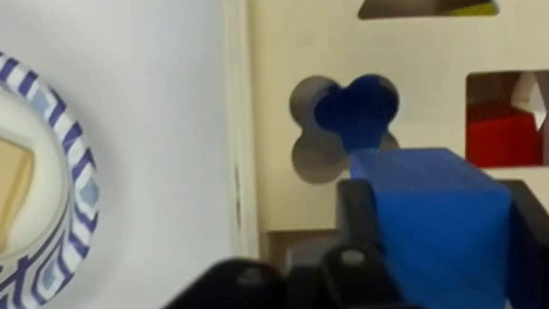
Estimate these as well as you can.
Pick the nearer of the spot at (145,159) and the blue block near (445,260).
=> Should be the blue block near (445,260).
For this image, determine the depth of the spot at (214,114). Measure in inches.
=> Its depth is about 14.8 inches.
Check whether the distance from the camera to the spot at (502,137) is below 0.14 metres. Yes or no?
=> no
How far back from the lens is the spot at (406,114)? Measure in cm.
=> About 24.1 centimetres from the camera.
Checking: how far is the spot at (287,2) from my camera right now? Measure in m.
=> 0.236 metres, roughly.
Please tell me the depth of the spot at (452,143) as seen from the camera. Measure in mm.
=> Depth: 242 millimetres.
